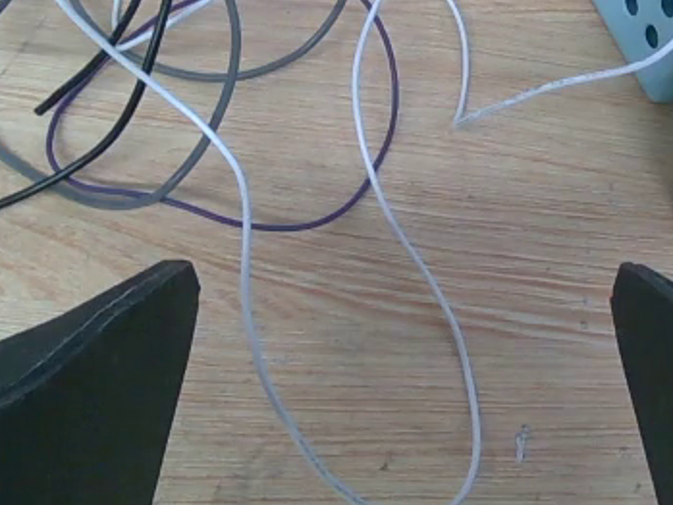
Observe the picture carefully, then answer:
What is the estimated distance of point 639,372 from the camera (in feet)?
0.44

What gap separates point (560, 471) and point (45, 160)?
0.17 m

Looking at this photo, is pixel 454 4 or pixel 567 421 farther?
pixel 454 4

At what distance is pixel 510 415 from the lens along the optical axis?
0.20 metres

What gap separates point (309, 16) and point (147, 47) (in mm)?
56

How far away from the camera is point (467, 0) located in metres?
0.27

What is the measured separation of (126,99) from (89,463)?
16.0cm

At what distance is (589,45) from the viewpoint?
0.26 metres

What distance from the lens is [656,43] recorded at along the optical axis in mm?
233

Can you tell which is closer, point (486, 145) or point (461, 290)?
point (461, 290)

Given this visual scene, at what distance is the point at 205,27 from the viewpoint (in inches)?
10.10

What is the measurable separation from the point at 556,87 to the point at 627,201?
4.8 centimetres

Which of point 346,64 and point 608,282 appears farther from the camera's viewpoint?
point 346,64

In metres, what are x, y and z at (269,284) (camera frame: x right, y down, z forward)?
(-0.020, 0.008, 0.218)

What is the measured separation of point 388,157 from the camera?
0.24m

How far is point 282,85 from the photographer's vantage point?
24.8 cm

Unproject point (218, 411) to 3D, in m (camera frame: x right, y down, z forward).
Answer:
(-0.031, 0.040, 0.203)
